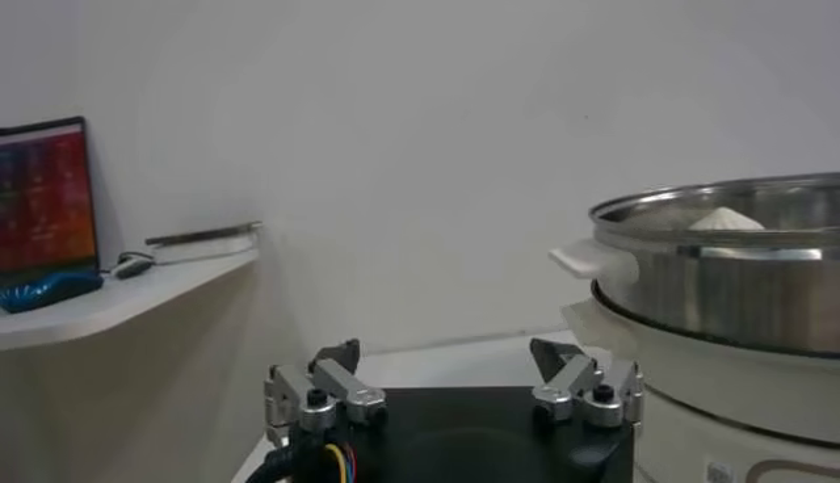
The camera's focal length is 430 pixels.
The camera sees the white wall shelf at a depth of forty-four centimetres.
